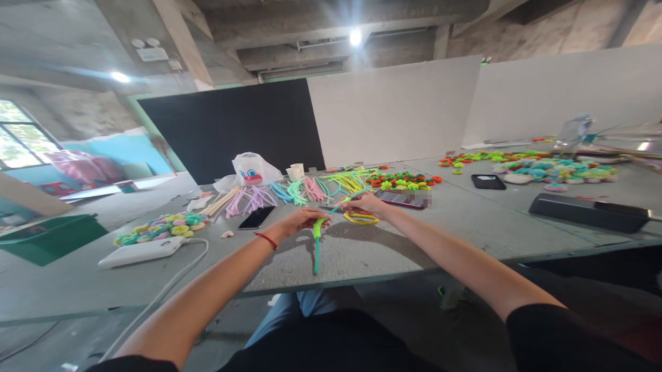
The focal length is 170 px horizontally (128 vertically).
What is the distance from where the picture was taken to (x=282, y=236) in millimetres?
368

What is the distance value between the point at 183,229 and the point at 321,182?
0.535m

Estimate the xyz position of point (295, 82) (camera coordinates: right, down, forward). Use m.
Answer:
(-0.165, -0.628, 0.773)

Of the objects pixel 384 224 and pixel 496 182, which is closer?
pixel 384 224

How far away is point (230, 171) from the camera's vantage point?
1.008 m

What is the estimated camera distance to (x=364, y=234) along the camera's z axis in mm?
408

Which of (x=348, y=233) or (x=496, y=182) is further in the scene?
(x=496, y=182)

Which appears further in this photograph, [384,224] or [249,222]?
[249,222]

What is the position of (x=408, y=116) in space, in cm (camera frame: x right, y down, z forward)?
(41.7, -49.8, 91.7)

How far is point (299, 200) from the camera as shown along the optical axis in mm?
617

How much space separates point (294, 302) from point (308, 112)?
1009 millimetres

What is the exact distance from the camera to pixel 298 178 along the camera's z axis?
896 millimetres

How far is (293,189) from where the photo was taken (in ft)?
2.305

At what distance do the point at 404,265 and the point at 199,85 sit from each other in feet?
10.254

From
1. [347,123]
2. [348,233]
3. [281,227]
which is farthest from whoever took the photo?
[347,123]

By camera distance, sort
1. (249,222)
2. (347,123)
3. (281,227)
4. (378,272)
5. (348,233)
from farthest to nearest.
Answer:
(347,123) → (249,222) → (348,233) → (281,227) → (378,272)

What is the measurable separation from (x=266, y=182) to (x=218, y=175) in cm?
39.2

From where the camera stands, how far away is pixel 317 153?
0.995 metres

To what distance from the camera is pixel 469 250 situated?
0.267 m

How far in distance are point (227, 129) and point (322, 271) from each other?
957mm

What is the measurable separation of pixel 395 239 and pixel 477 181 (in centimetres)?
50.3

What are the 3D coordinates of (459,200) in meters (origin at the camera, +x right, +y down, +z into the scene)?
(0.391, 0.060, 0.523)

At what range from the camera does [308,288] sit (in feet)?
1.006
